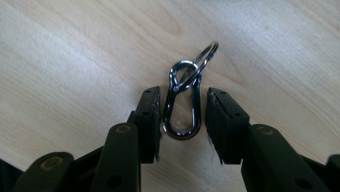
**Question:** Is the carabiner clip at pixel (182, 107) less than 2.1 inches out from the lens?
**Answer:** no

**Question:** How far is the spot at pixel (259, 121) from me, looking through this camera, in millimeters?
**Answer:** The spot at pixel (259, 121) sits about 112 millimeters away.

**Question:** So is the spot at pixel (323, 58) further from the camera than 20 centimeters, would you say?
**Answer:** no

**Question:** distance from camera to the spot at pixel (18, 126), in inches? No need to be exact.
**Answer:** 4 inches from the camera.

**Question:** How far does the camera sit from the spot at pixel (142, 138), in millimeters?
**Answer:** 72 millimeters from the camera.

